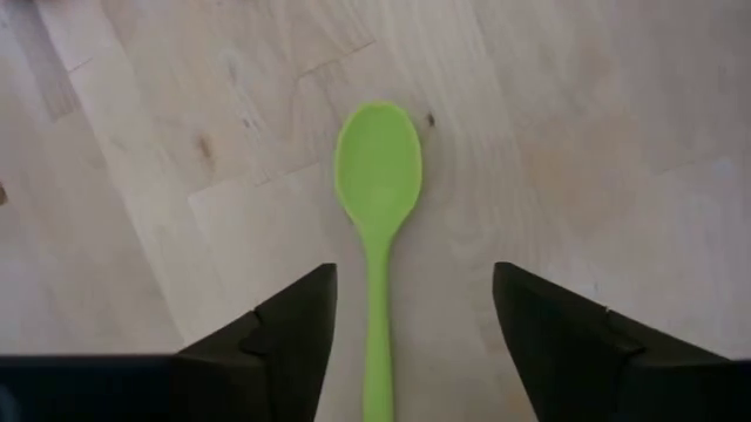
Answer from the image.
what's the forward distance to the lime-green spoon @ (379,160) from the fingertips along the approach axis
I need it in centimeters. Answer in JSON.
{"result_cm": 8.6}

Report the horizontal and vertical correction that brings the gripper in line with the lime-green spoon @ (379,160). I need it in centimeters. Answer in JSON. Use signs: + is right and up.
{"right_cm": -0.9, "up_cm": 1.5}

